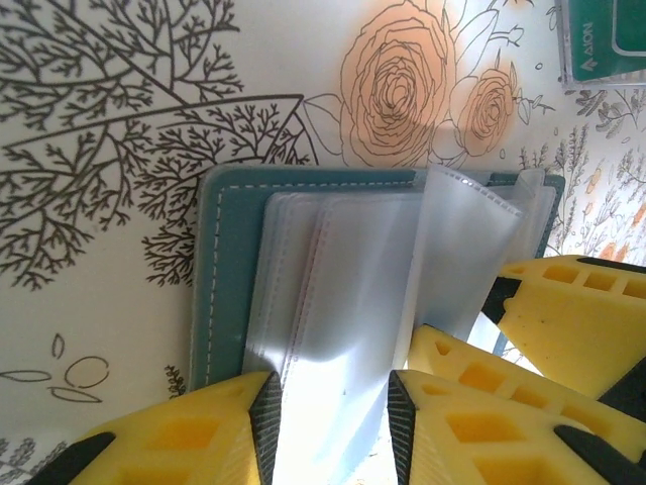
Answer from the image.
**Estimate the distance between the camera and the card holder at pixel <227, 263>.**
about 76 millimetres

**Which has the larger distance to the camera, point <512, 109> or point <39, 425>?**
point <512, 109>

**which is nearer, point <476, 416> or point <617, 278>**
point <476, 416>

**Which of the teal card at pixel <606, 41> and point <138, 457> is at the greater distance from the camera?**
the teal card at pixel <606, 41>

